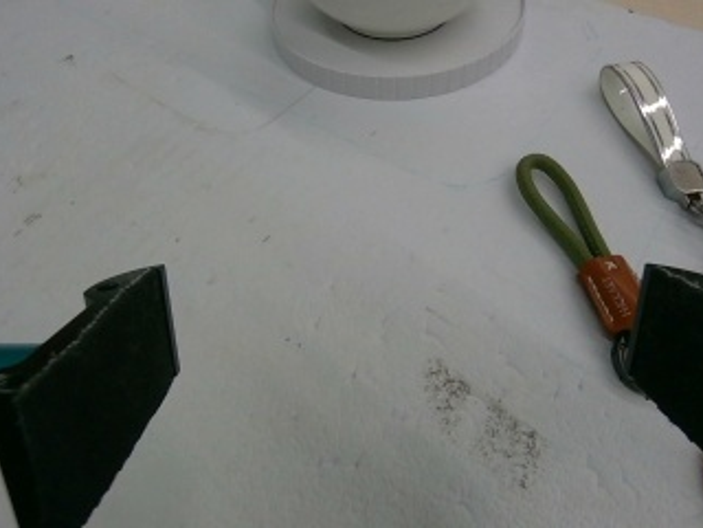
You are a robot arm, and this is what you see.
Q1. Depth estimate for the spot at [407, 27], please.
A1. 0.272 metres

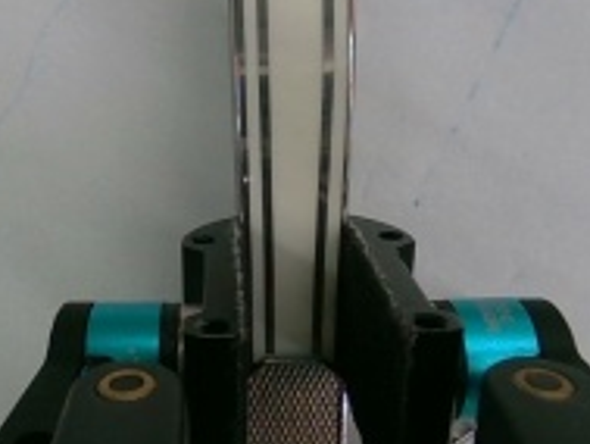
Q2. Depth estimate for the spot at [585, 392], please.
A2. 0.071 metres

